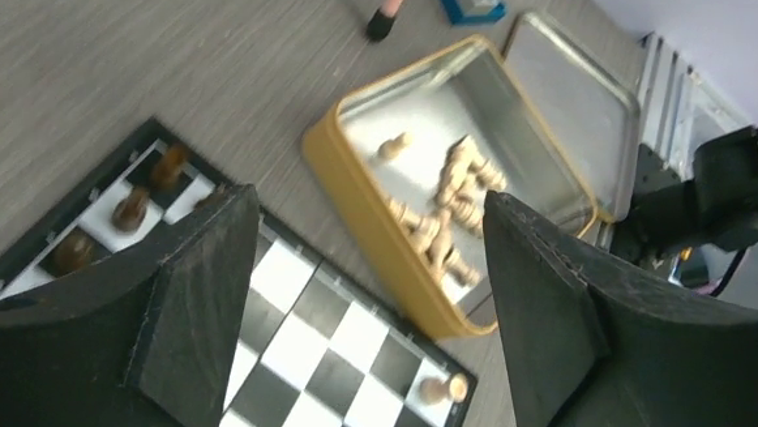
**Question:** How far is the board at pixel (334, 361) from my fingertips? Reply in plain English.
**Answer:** Around 234 millimeters to the board.

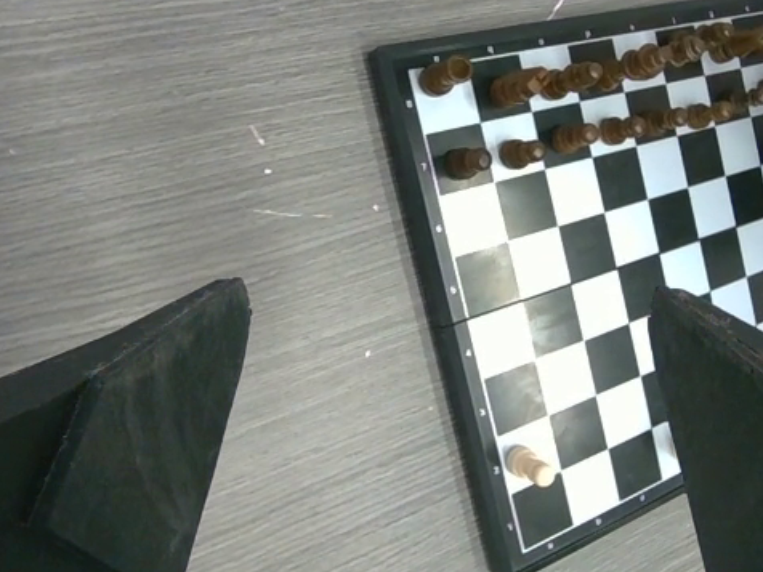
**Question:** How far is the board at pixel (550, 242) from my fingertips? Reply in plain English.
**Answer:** Around 231 millimeters to the board.

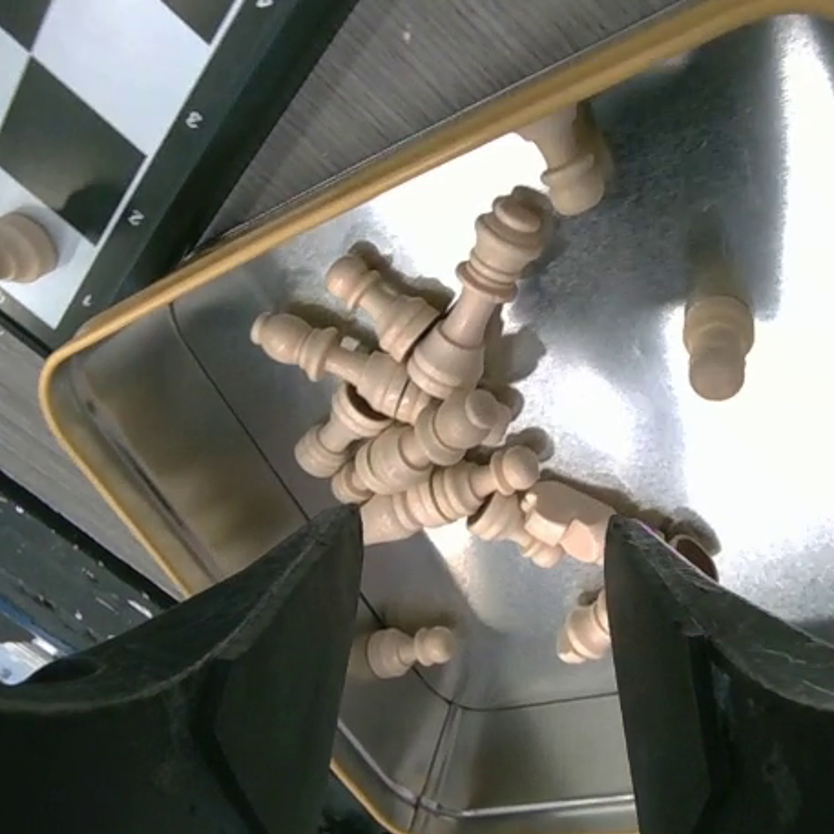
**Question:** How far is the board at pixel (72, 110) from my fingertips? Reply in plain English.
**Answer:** Around 135 millimeters to the board.

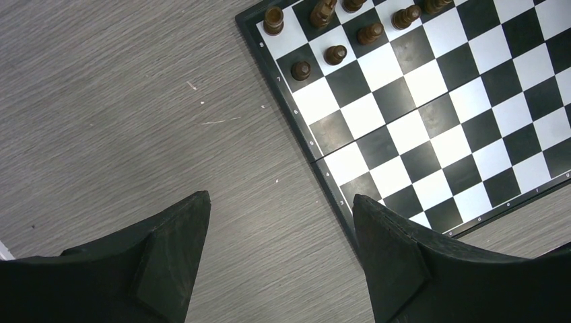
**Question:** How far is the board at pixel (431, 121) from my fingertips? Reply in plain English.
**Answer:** Around 189 millimeters to the board.

